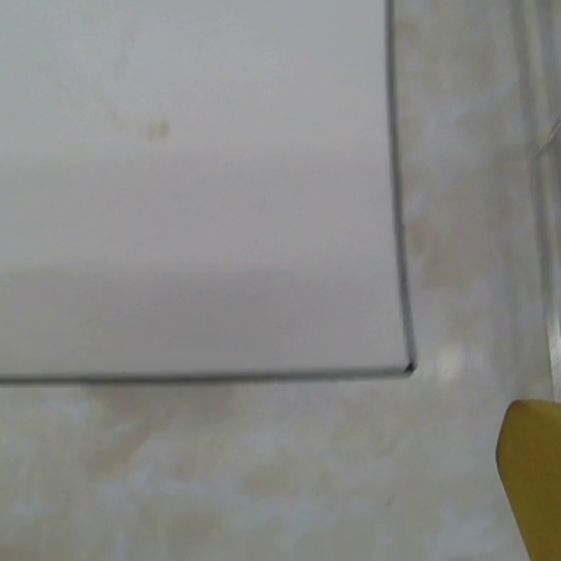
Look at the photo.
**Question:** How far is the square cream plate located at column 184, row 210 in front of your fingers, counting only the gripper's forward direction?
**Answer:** About 0.215 m

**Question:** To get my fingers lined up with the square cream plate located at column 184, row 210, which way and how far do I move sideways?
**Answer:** Left by 0.016 m

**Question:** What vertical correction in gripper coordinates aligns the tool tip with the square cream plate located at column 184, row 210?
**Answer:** Down by 0.063 m

